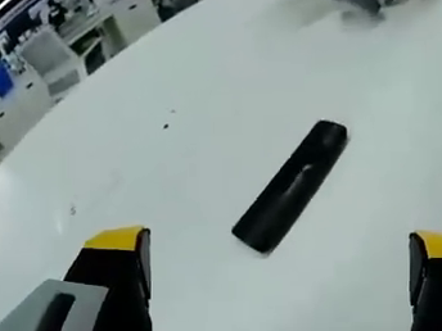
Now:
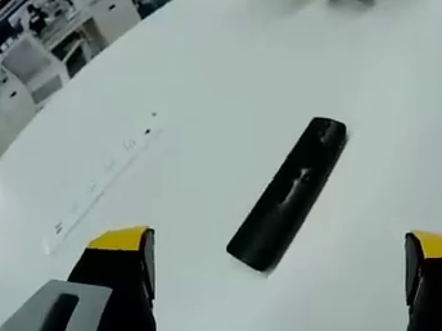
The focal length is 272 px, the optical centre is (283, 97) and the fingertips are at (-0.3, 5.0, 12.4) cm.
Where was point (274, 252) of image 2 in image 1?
[275, 235]
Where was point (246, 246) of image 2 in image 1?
[249, 230]
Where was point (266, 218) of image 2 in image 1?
[269, 206]
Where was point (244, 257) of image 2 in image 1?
[247, 239]
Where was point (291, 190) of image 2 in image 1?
[294, 182]
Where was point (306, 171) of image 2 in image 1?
[308, 166]
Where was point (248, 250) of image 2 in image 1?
[251, 233]
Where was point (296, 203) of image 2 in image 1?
[297, 193]
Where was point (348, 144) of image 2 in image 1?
[349, 145]
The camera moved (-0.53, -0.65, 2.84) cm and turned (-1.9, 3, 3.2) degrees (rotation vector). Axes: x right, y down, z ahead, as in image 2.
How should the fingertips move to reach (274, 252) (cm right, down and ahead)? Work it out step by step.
In image 1: (275, 235)
Lens distortion: too large to triangulate
Estimated depth: about 18.3 cm
Right of the camera: about -0.7 cm
Down from the camera: about 11.8 cm
Offset = (right, down, depth) - fingertips = (-0.7, 11.8, 18.3) - (-0.3, 5.0, 12.4) = (-0.4, 6.8, 5.9) cm
Between the fingers? no
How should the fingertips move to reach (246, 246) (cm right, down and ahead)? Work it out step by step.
In image 1: (249, 230)
Lens distortion: too large to triangulate
Estimated depth: about 18.7 cm
Right of the camera: about -2.9 cm
Down from the camera: about 11.6 cm
Offset = (right, down, depth) - fingertips = (-2.9, 11.6, 18.7) - (-0.3, 5.0, 12.4) = (-2.6, 6.6, 6.3) cm
Between the fingers? no
